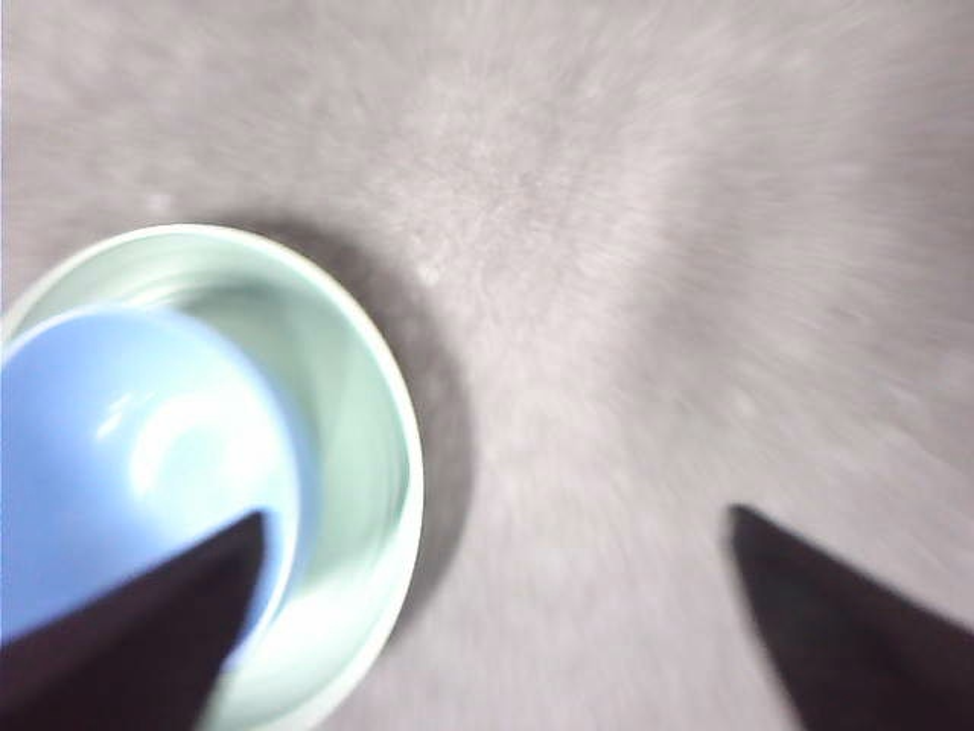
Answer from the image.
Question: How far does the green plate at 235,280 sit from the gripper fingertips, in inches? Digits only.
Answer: 7.8

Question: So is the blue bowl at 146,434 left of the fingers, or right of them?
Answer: left

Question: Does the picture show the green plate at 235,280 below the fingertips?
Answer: no

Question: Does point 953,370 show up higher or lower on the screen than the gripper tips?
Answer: higher

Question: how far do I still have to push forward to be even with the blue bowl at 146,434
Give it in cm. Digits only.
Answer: 13.5

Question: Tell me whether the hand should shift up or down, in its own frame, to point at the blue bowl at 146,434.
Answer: down

